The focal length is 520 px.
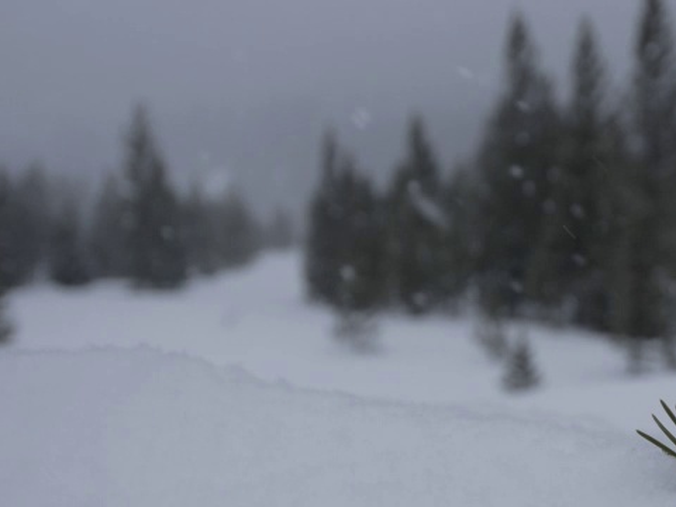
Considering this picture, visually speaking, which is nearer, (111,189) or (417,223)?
(417,223)

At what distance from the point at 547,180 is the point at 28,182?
176ft

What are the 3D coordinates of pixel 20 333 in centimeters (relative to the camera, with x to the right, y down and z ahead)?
(-1355, 341, 2336)

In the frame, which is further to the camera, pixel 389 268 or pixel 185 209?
pixel 185 209

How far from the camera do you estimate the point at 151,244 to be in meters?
37.7

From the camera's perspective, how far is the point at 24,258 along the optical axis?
44630mm

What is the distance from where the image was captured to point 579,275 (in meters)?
22.6

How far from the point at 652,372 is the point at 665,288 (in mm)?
3696

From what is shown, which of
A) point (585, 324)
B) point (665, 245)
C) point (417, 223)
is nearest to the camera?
point (665, 245)

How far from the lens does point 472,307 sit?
91.7 ft

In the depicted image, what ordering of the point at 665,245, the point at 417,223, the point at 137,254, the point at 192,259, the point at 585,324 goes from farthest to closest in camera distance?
the point at 192,259 > the point at 137,254 > the point at 417,223 > the point at 585,324 > the point at 665,245

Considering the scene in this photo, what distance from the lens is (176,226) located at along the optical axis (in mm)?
40013

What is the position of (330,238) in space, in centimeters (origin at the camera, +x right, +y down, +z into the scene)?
(-48, -99, 3492)

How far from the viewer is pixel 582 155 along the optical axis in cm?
2293

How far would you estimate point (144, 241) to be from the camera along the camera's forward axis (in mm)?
37621

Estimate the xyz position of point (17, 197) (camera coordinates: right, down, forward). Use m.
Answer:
(-27.95, -4.87, 47.79)

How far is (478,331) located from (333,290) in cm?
1474

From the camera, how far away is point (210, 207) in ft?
234

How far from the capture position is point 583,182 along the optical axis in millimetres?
22712

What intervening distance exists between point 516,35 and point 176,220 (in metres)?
27.4

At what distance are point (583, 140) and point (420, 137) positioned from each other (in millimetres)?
10569

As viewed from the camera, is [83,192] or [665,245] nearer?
[665,245]

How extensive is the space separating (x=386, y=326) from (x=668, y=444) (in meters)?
24.1
